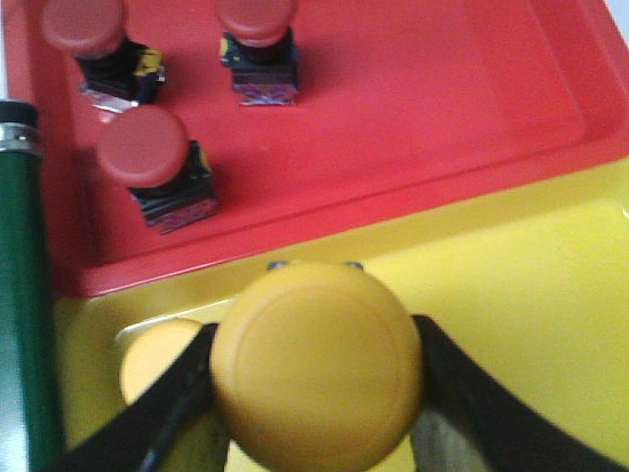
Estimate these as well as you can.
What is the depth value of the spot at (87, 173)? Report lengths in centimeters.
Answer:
30.7 cm from the camera.
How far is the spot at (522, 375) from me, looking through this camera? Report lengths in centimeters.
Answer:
It's roughly 28.7 cm from the lens.
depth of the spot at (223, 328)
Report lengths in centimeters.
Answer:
I'd estimate 9.7 cm.
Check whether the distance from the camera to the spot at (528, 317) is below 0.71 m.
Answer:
Yes
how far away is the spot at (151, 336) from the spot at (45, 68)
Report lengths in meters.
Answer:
approx 0.186 m
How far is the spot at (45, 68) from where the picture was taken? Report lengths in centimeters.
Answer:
Close to 31.1 cm.
